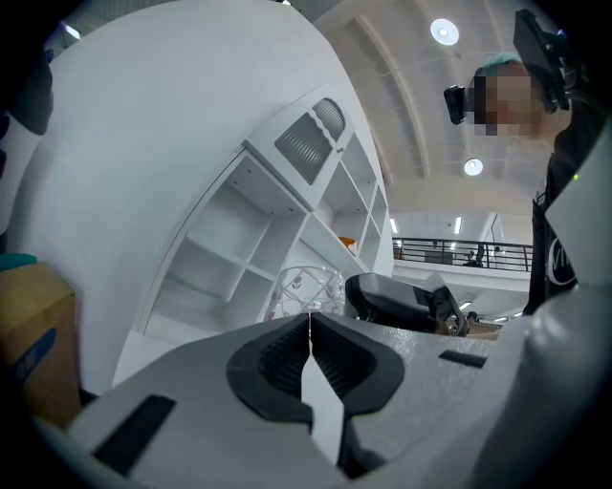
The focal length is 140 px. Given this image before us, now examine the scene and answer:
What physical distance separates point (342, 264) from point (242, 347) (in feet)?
2.835

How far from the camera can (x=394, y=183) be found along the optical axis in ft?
16.563

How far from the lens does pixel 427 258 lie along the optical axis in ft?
11.736

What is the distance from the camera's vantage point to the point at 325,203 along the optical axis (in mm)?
906

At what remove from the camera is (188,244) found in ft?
1.398

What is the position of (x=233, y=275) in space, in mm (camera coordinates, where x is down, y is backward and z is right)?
(129, -545, -299)

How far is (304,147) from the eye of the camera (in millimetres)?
443

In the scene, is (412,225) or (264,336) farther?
(412,225)

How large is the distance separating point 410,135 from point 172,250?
18.487ft

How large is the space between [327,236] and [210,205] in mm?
477

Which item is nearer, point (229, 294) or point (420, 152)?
point (229, 294)

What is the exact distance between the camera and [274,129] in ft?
1.144

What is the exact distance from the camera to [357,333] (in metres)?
0.071

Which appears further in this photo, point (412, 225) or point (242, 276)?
point (412, 225)

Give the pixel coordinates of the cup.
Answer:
(309, 286)

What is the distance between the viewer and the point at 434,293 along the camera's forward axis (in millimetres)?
131

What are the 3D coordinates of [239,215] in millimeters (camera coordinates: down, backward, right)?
(-117, -548, -274)

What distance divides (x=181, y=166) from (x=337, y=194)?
2.435 ft
